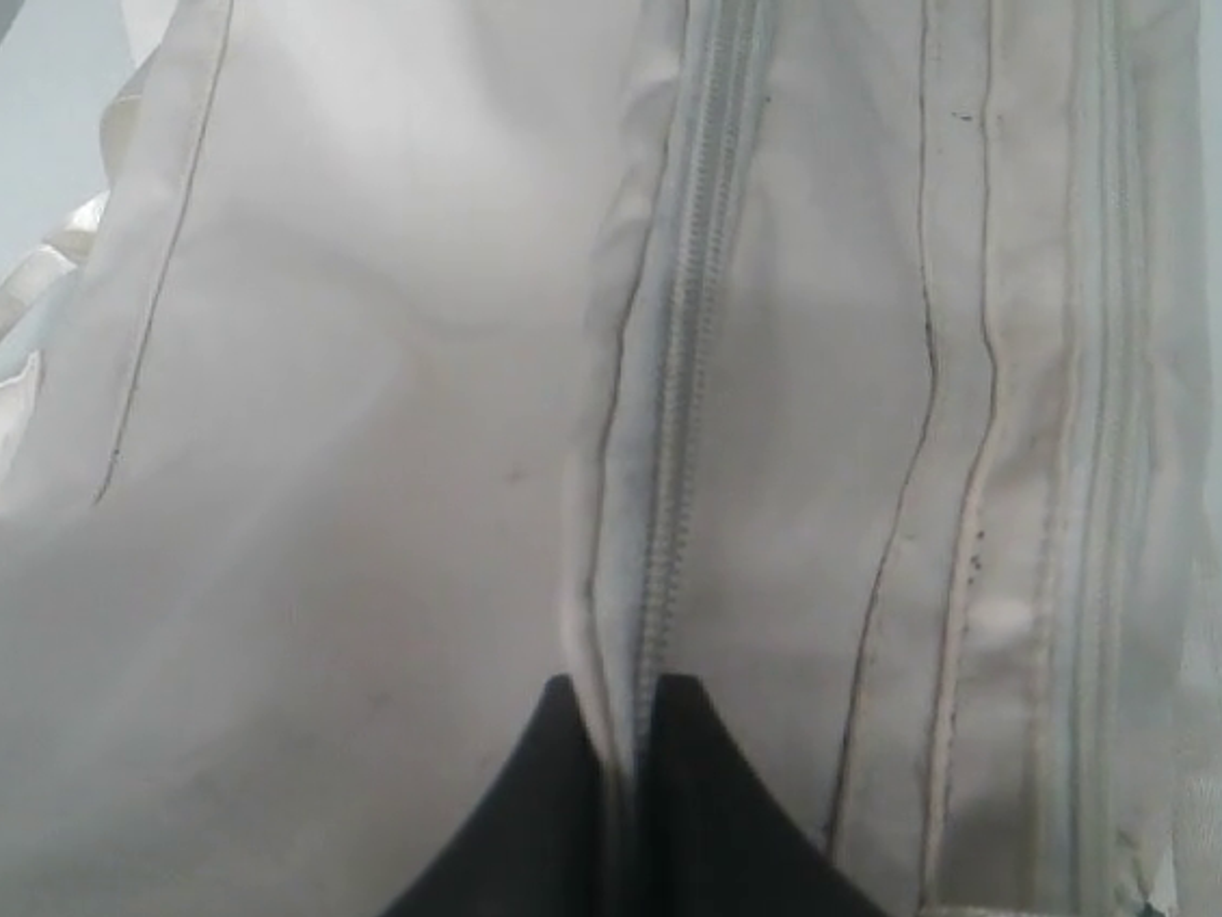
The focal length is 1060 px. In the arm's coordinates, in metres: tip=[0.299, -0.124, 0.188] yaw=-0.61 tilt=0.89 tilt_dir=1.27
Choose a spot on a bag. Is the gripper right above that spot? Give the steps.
Bag: pixel (833, 280)
Going straight down, the gripper lands at: (855, 901)
Error right in the picture ≈ 0.026 m (measured in the arm's xy plane; from this camera angle, the point appears left of the landing spot)
Error up in the picture ≈ 0.089 m
Picture right, in the arm's axes = (cos(yaw), sin(yaw)) = (cos(-0.61), sin(-0.61)) = (0.820, -0.573)
Picture up, in the arm's axes = (-sin(yaw), cos(yaw)) = (0.573, 0.820)
Move = error right · picture right + error up · picture up = 0.026 · (0.820, -0.573) + 0.089 · (0.573, 0.820) = (0.072, 0.058) m
New position = tip + move = (0.299, -0.124) + (0.072, 0.058) = (0.371, -0.066) m
Distance to move = √(0.072² + 0.058²) = 0.092 m
Lined up (within 0.02 m)? 0.092 ≥ 0.02, so no
